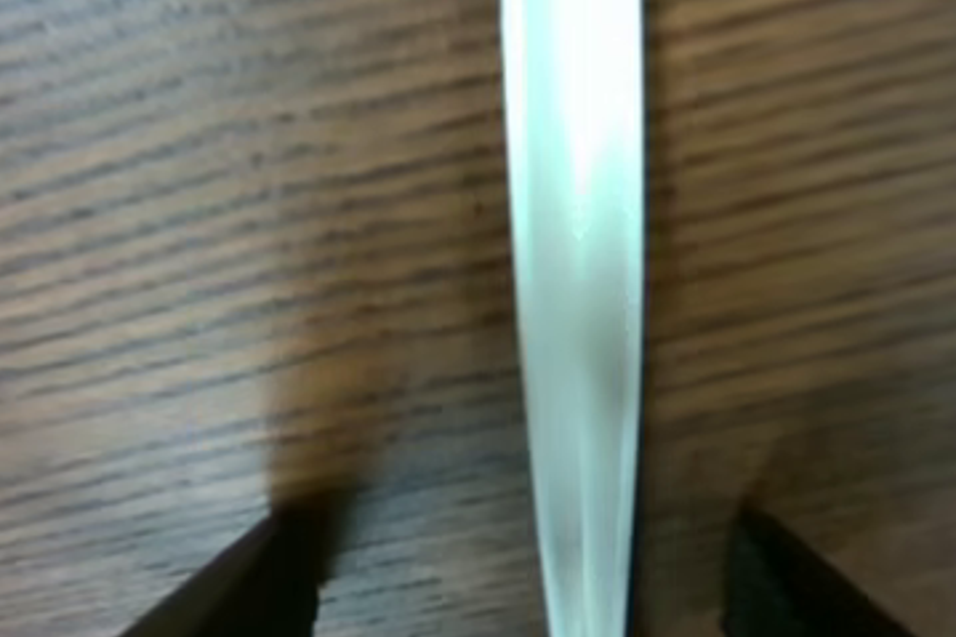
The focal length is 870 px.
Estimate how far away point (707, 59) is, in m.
0.072
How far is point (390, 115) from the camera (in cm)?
7.4
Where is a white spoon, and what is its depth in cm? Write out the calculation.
Pixel: (595, 366)
Edge pixels: (514, 249), (639, 245)
Apparent size = sqrt((639 - 514)^2 + (249 - 245)^2) = 125 px
Real size: about 1.1 cm
Distance from the camera = focal length * real size / apparent size = 870 * 1.1 / 125 = 7.7 cm
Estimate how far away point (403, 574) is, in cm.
9.9
